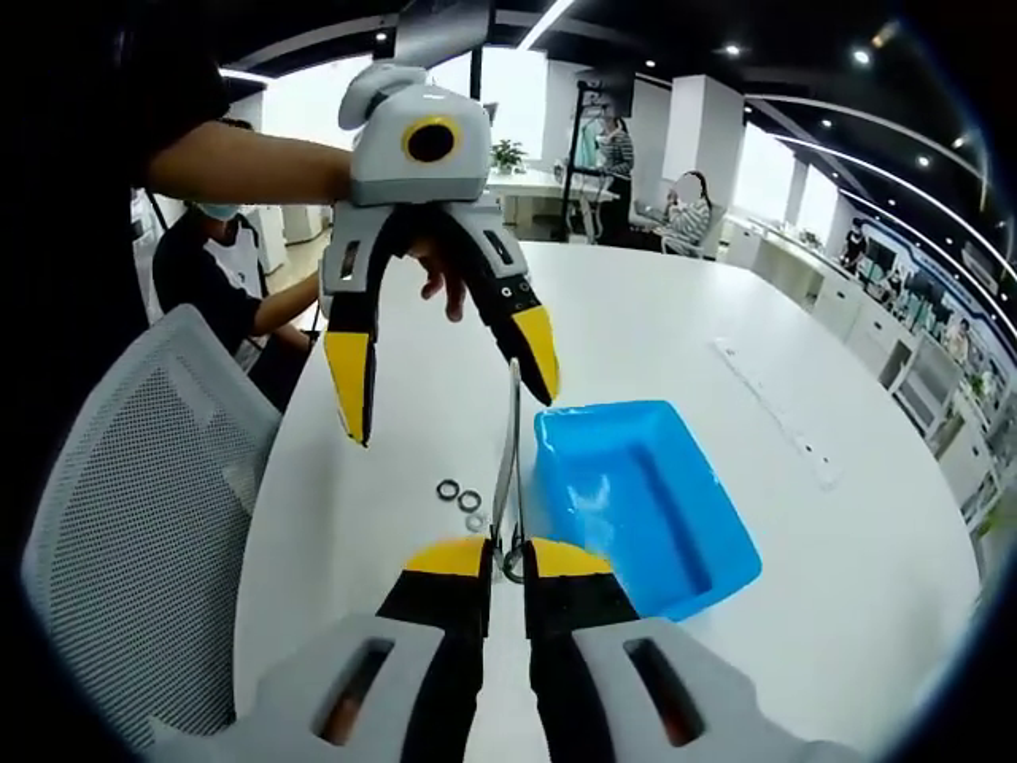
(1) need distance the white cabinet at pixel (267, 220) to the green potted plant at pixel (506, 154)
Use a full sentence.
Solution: The distance from the white cabinet at pixel (267, 220) to the green potted plant at pixel (506, 154) is 2.346 metres.
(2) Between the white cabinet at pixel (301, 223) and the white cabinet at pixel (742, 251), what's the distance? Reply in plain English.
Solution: Straight-line distance, the white cabinet at pixel (301, 223) to the white cabinet at pixel (742, 251): 4.676 metres.
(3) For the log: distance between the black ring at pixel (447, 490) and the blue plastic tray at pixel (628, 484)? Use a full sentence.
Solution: Taking depth into account, the black ring at pixel (447, 490) and the blue plastic tray at pixel (628, 484) are 0.148 metres apart.
